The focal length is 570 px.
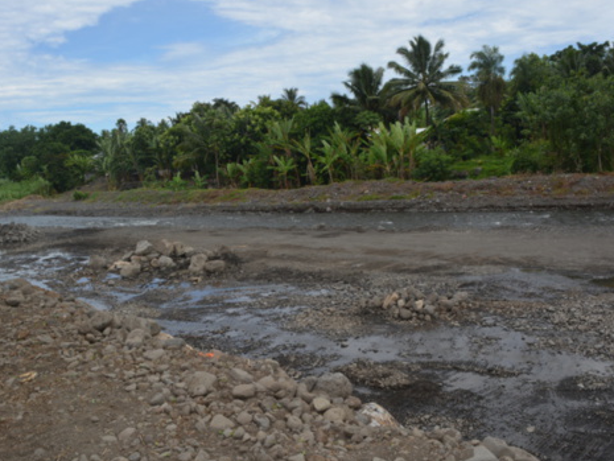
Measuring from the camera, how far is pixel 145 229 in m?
28.7

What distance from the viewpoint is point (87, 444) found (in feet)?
15.2

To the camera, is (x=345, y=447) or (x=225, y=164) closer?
(x=345, y=447)

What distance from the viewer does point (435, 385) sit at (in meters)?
7.04

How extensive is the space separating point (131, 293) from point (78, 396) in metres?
7.87

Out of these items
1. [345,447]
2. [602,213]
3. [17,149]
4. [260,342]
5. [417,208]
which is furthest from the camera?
[17,149]

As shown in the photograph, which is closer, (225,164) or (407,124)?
(407,124)

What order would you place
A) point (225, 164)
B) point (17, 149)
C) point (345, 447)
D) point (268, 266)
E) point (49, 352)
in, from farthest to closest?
1. point (17, 149)
2. point (225, 164)
3. point (268, 266)
4. point (49, 352)
5. point (345, 447)

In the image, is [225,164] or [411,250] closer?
[411,250]

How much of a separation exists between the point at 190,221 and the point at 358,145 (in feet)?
39.0

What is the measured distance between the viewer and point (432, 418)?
6.17m

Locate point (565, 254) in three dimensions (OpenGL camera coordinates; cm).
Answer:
(644, -59, -1418)

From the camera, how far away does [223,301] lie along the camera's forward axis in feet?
39.2

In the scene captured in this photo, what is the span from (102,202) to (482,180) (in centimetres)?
3224

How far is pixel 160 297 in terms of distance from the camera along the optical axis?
498 inches

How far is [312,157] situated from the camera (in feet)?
122

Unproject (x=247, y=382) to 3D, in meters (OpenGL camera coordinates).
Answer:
(-0.61, -1.57, -5.85)

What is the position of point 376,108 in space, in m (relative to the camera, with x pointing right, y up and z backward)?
(4.93, 8.56, -40.15)

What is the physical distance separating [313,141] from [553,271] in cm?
2638

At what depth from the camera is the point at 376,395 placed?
683cm

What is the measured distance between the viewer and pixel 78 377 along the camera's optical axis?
6.16m

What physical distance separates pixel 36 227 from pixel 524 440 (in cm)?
3190

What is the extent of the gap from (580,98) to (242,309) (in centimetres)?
2241
